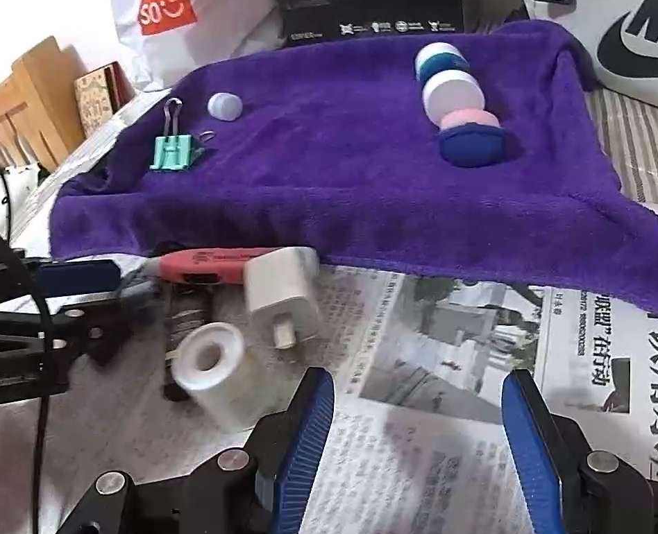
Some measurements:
1. What's the distance between the spot at pixel x=227, y=24 and the spot at pixel x=411, y=507 in cm? Round it.
48
2. Taking depth into account, what's the distance between the spot at pixel x=497, y=449 and the spot at pixel x=363, y=351 in cm? Round it.
6
3. Distance between the spot at pixel x=525, y=132 and the spot at pixel x=123, y=290 please
In cm, please. Round it.
24
4. Find the distance between the spot at pixel x=525, y=132 and the camera. In cm, please. Round it.
23
5. how far away is the spot at pixel x=123, y=290 from the camera in this shot
In cm, please. Round it.
19
6. Figure out whether the spot at pixel x=363, y=351 or the spot at pixel x=534, y=498 is nearer the camera.
spot at pixel x=534, y=498
7. Give me the range from the camera to the spot at pixel x=497, y=449. In cm, please. Round it.
12
